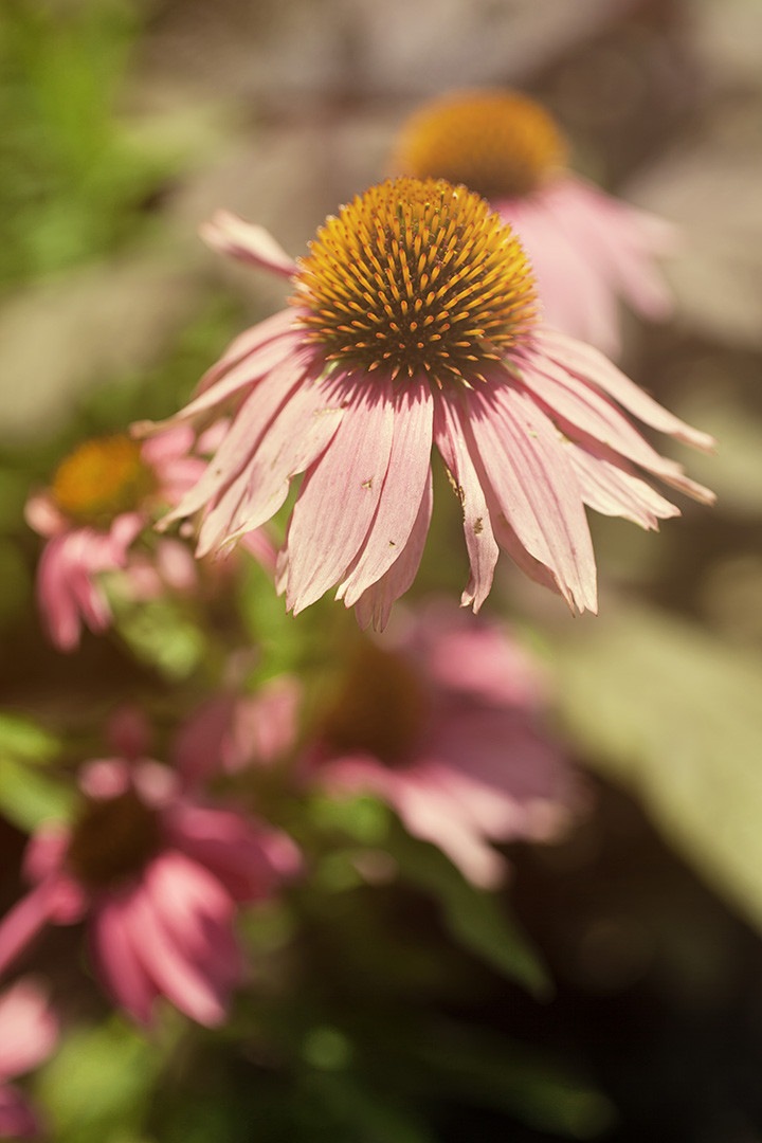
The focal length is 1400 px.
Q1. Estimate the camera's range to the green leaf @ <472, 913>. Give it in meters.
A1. About 0.264 m

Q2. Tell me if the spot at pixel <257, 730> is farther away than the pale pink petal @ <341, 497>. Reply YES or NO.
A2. YES

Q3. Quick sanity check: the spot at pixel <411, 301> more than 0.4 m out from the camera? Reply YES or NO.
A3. NO

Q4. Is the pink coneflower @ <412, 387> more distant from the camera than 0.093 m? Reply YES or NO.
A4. YES

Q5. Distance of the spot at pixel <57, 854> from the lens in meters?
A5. About 0.265 m

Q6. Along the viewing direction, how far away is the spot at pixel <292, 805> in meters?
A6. About 0.283 m

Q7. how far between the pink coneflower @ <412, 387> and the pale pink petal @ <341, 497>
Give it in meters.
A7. About 0.018 m

